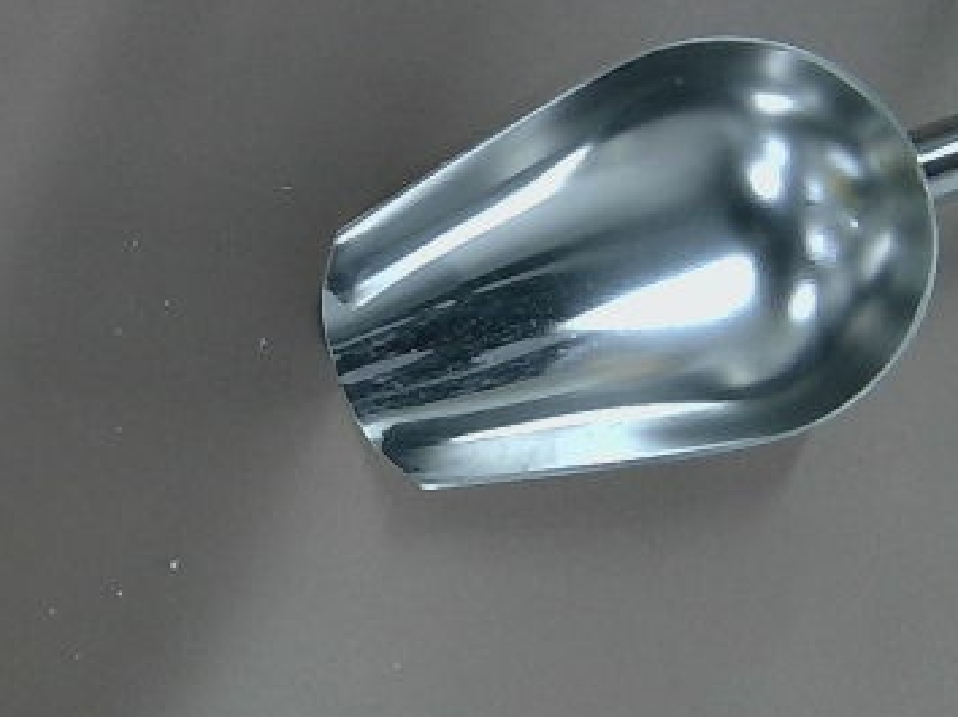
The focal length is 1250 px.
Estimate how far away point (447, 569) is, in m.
0.331
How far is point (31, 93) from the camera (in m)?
0.342
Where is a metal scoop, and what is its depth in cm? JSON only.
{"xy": [677, 263], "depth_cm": 30.9}
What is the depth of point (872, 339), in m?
0.292
